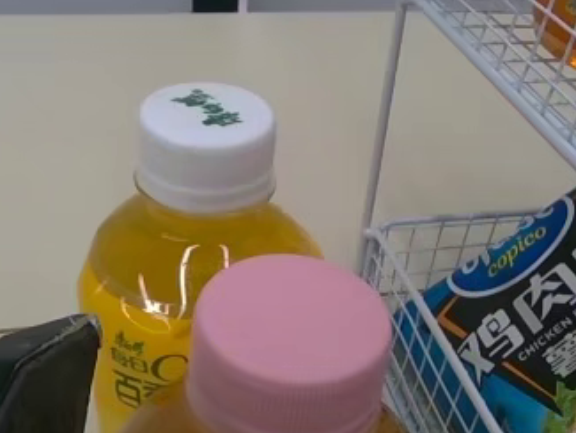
the white cap at (206, 149) camera distance (millimeters)	141
depth at the spot at pixel (183, 151) (millimeters)	142
the spot at pixel (222, 153) vs the spot at pixel (298, 313) nearer	spot at pixel (298, 313)
camera distance difference the spot at pixel (546, 123) vs the spot at pixel (194, 149) (millimeters)	27
distance from camera to the spot at pixel (85, 306) (millimeters)	161
estimated 3D distance, the spot at pixel (194, 149) to the spot at pixel (222, 153) (millimeters)	6
viewer distance to the spot at pixel (110, 339) (millimeters)	156
